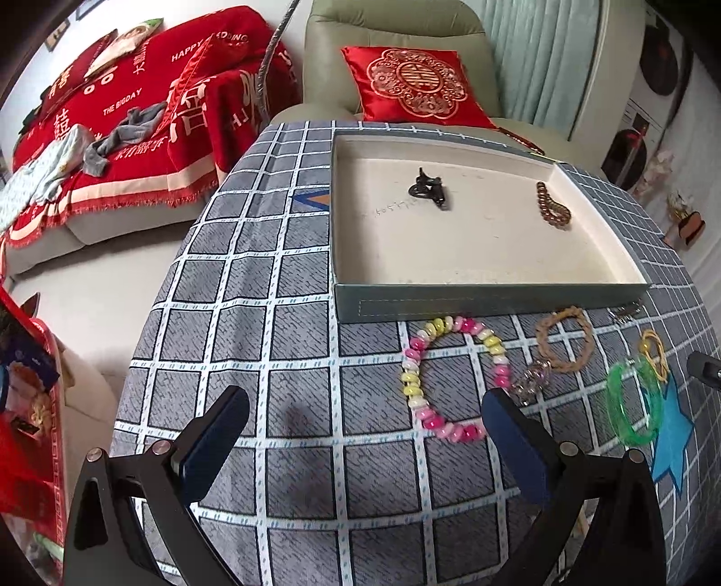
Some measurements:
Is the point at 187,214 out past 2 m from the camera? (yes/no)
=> No.
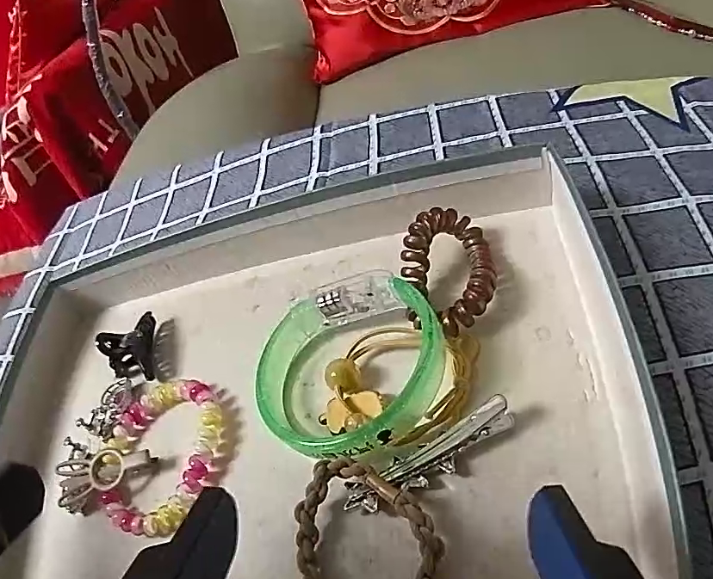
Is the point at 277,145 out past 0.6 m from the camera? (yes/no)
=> No.
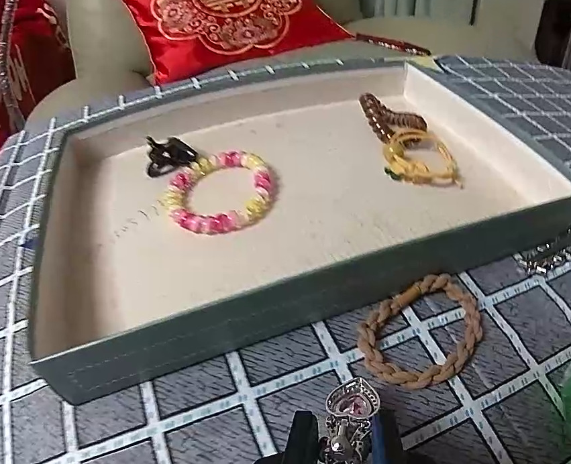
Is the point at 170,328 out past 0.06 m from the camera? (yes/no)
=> Yes.
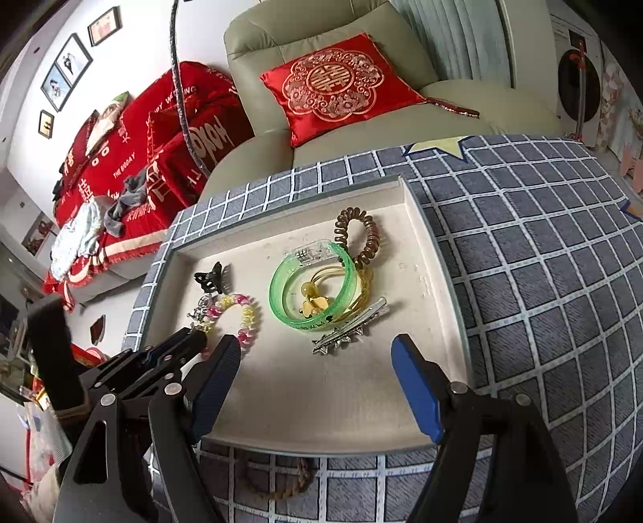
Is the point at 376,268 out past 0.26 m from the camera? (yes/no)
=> No.
